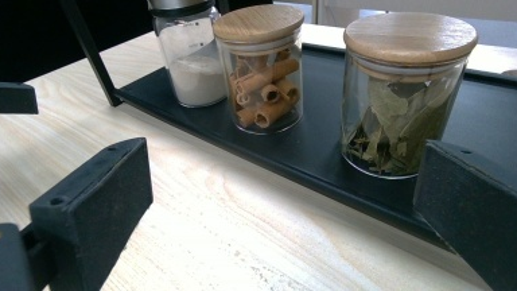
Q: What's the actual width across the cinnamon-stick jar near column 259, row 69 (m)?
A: Looks like 0.056 metres.
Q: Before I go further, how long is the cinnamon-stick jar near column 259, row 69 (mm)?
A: I'd put the cinnamon-stick jar near column 259, row 69 at 97 millimetres.
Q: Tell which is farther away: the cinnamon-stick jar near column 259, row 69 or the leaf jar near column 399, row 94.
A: The cinnamon-stick jar is the more distant one.
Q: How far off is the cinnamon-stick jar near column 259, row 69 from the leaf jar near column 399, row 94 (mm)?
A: I get 92 millimetres.
